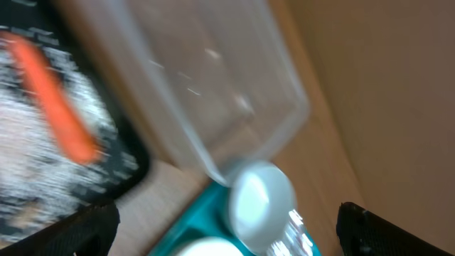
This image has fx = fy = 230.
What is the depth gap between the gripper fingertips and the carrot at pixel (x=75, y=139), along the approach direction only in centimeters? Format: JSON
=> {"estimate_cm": 11.4}
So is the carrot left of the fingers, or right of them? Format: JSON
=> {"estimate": "left"}
